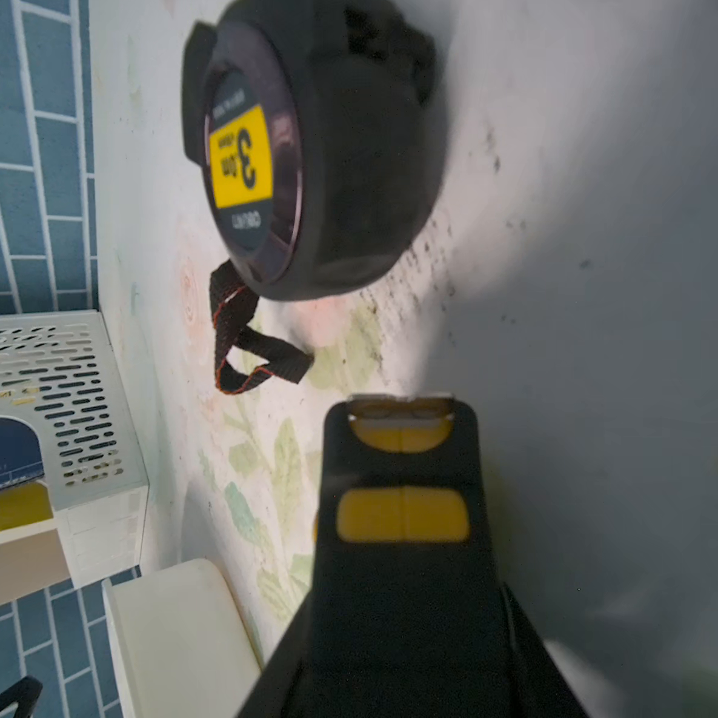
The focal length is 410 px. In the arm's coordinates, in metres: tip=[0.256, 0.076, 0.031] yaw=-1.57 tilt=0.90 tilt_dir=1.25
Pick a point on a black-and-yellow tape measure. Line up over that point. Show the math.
Black-and-yellow tape measure: pixel (343, 173)
Spot straight below the gripper: (460, 561)
Offset right in the picture ~ -0.004 m
Offset up in the picture ~ 0.086 m
Picture right, in the arm's axes = (cos(yaw), sin(yaw)) = (cos(-1.57), sin(-1.57)) = (0.001, -1.000)
Picture up, in the arm's axes = (-sin(yaw), cos(yaw)) = (1.000, 0.001)
Move = offset right * picture right + offset up * picture up = -0.004 * (0.001, -1.000) + 0.086 * (1.000, 0.001) = (0.086, 0.004) m
Goal = tip + move = (0.256, 0.076) + (0.086, 0.004) = (0.342, 0.080) m
Length of the move = sqrt(0.086**2 + 0.004**2) = 0.086 m
Lined up before moving (within 0.02 m)? 0.086 >= 0.02, so no
